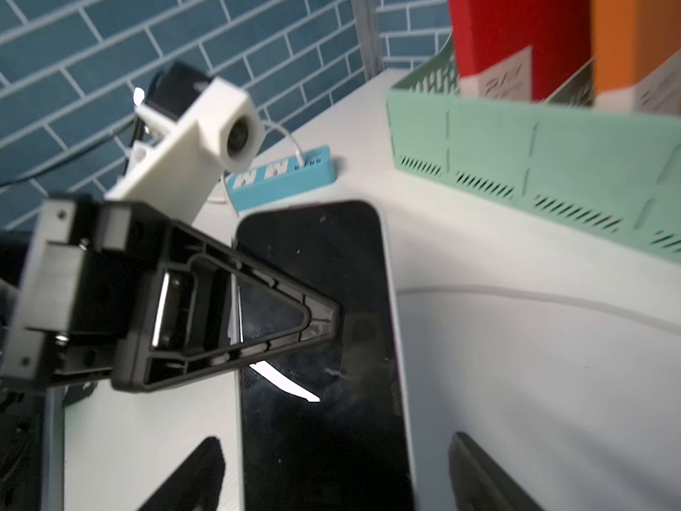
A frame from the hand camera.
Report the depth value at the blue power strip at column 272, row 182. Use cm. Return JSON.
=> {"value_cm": 41.6}
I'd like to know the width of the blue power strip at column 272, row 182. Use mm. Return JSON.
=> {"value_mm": 54}
